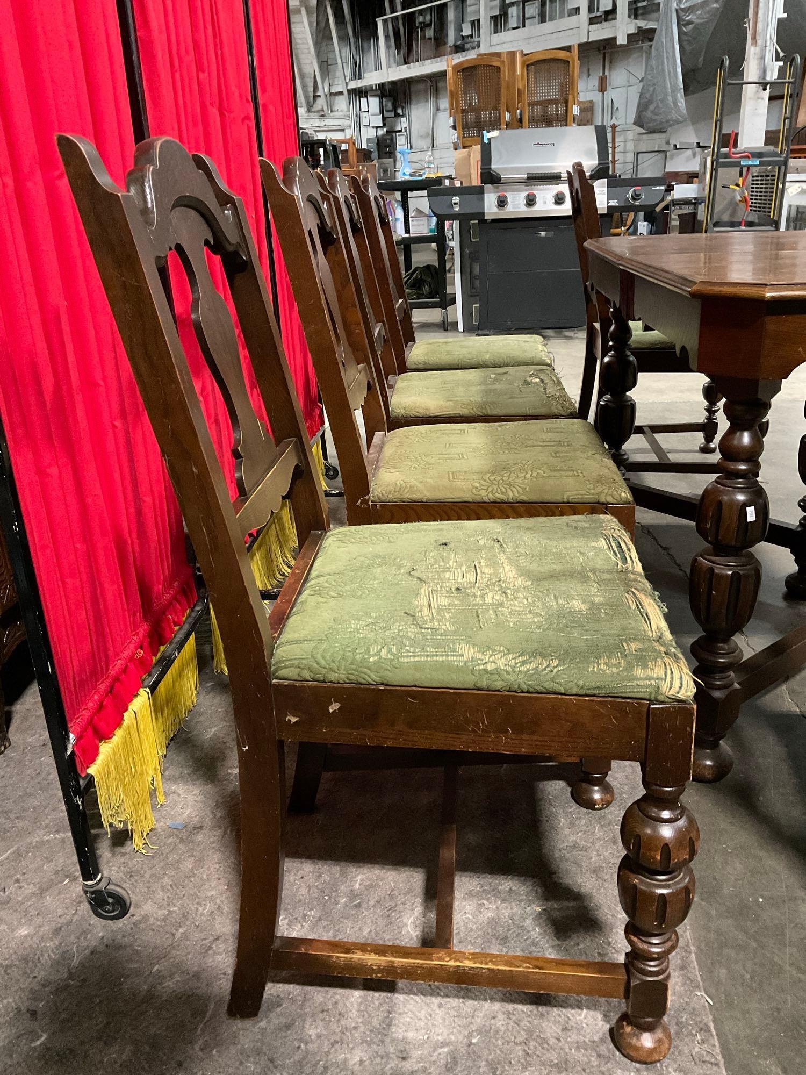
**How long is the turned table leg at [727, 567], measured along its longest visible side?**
The physical length of the turned table leg at [727, 567] comes to roughly 0.58 m.

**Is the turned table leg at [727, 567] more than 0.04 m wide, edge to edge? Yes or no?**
Yes.

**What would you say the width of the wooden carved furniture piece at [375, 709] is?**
The physical width of the wooden carved furniture piece at [375, 709] comes out to 0.47 m.

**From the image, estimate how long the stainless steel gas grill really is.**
The longest measurement of the stainless steel gas grill is around 1.05 m.

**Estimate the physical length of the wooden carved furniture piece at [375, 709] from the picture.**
Tip to tip, the wooden carved furniture piece at [375, 709] measures about 1.21 m.

